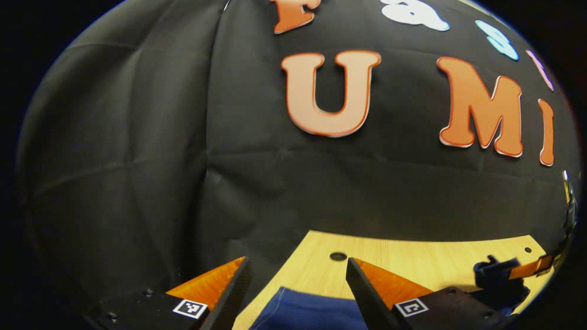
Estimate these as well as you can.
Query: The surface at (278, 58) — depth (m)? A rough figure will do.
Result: 0.62 meters.
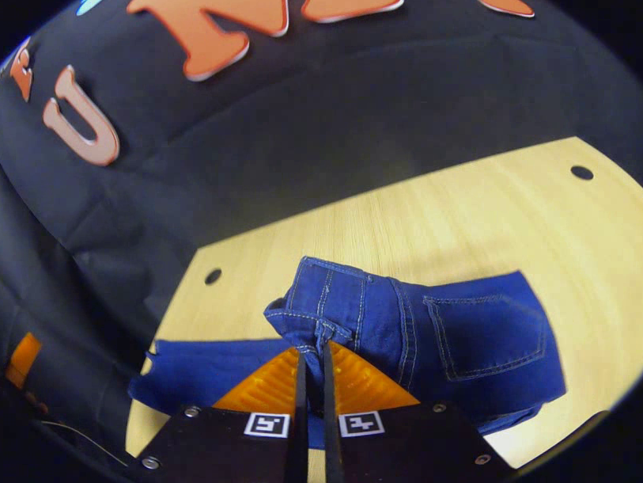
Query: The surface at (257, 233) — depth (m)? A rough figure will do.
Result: 0.58 meters.
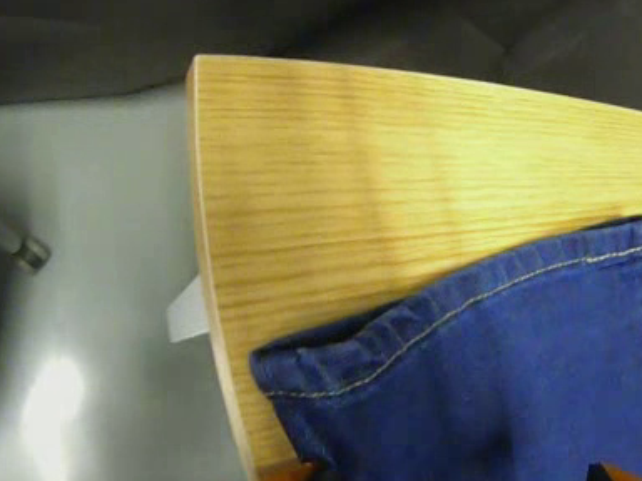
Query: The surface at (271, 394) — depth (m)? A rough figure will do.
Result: 0.16 meters.
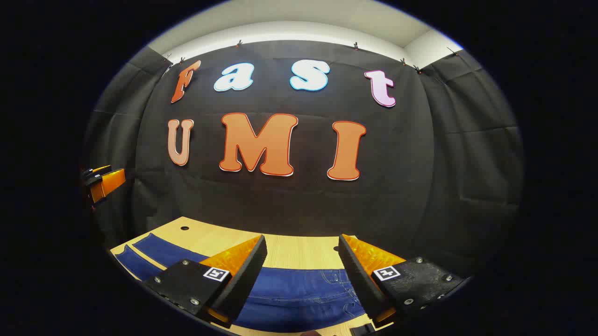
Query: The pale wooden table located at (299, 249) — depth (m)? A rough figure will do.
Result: 0.54 meters.
